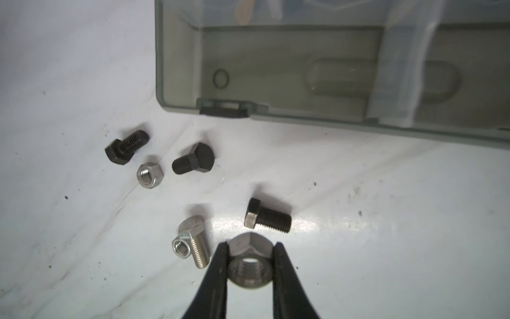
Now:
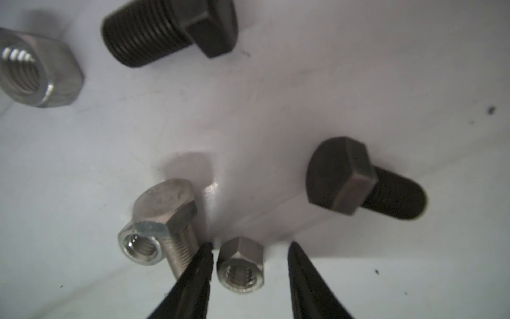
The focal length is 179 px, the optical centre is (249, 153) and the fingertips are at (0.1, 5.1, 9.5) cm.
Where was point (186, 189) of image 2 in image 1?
[199, 219]
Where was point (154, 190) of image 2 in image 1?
[186, 220]
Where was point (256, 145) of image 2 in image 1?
[227, 199]
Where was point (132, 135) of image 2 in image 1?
[179, 197]
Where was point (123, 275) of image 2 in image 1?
[173, 268]
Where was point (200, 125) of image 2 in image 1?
[204, 192]
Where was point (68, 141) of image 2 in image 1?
[155, 199]
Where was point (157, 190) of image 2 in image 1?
[187, 220]
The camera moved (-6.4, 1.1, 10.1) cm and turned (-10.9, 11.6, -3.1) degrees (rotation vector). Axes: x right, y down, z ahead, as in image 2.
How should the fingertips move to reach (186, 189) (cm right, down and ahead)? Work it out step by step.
Same point in image 1: (199, 219)
Lens distortion: small
Without the rotation = (199, 219) rotated by (10.9, -11.6, 3.1) degrees = (158, 182)
Disparity in x = 158 - 186 = -28 px
Pixels from centre = 158 - 249 = -91 px
Depth = (focal length * move right - pixels from centre * move ahead) / disparity = (179 * (-6.4) - (-91) * 10.1) / (-28) = (-1145.6 - (-919.1)) / (-28) = -226.5 / (-28) = 8.1 cm
Right of the camera = (x - centre x) * depth / focal length = (186 - 249) * 8.1 / 179 = -2.9 cm
Down from the camera = (y - centre y) * depth / focal length = (189 - 153) * 8.1 / 179 = 1.6 cm
Offset = (right, down, depth) - fingertips = (-2.9, 1.6, 8.1) - (0.1, 5.1, 9.5) = (-3.0, -3.5, -1.4) cm
If I closed now, would that point be between the fingertips? no
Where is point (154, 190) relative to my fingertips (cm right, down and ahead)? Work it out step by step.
Same point in image 1: (186, 220)
Lens distortion: small, but non-square pixels can throw off triangulation
Depth by eye ~ 7.9 cm
Right of the camera = (x - centre x) * depth / focal length = (154 - 249) * 7.9 / 179 = -4.2 cm
Down from the camera = (y - centre y) * depth / focal length = (190 - 153) * 7.9 / 179 = 1.6 cm
Offset = (right, down, depth) - fingertips = (-4.2, 1.6, 7.9) - (0.1, 5.1, 9.5) = (-4.3, -3.5, -1.6) cm
If I closed now, would that point be between the fingertips? no
